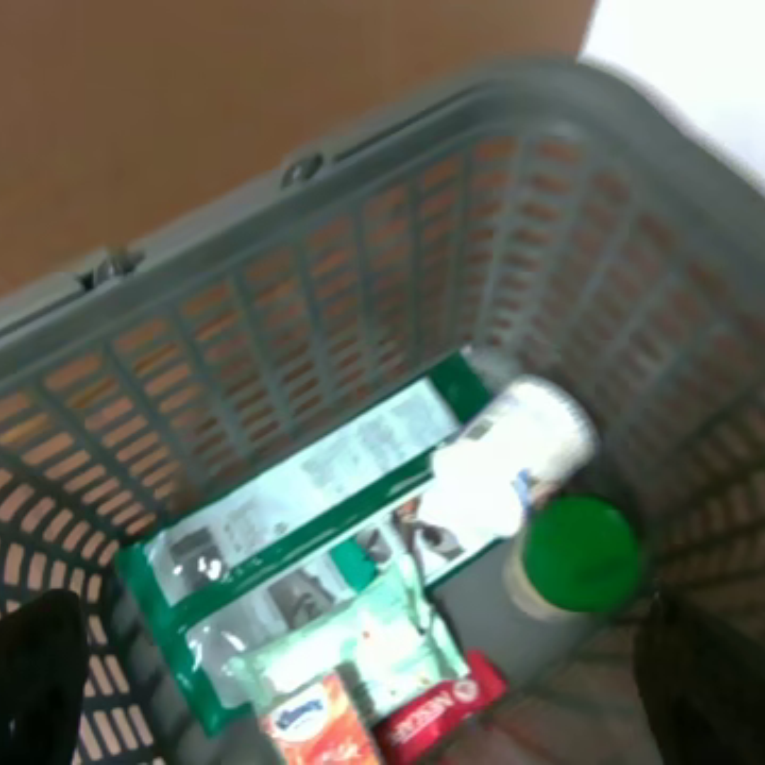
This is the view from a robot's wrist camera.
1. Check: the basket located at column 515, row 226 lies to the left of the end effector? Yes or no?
No.
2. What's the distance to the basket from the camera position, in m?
About 0.428 m from the camera.
